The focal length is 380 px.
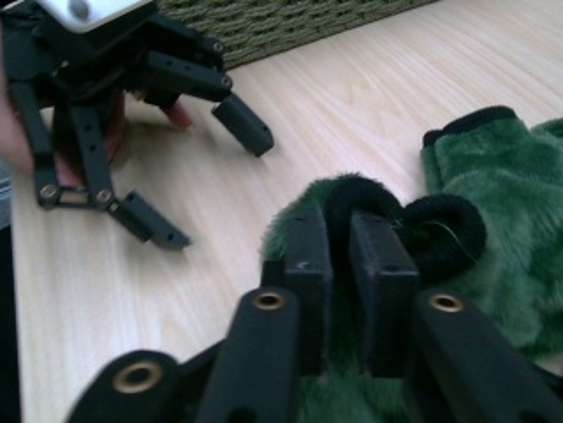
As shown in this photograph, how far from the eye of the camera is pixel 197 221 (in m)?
0.229

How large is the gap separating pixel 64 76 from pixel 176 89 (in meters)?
0.059

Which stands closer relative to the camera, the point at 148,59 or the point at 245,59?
the point at 148,59

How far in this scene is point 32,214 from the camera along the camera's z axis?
0.246 meters

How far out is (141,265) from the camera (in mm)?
215

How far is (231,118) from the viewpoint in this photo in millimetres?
237

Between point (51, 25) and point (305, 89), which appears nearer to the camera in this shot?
point (51, 25)

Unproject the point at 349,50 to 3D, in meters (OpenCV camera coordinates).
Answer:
(0.057, -0.136, 0.321)

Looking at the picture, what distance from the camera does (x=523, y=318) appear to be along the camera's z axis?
0.475ft

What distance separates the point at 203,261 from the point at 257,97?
14.2cm

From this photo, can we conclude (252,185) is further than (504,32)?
No

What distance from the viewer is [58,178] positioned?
0.626ft

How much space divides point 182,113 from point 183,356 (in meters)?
0.161

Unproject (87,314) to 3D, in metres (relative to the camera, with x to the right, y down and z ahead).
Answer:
(-0.100, 0.053, 0.200)

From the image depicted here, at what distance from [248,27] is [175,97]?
10.0cm

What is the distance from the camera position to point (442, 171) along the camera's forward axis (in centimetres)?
20.0

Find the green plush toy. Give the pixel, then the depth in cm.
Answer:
(558, 230), 14.7 cm

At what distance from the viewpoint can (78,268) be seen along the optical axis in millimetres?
218
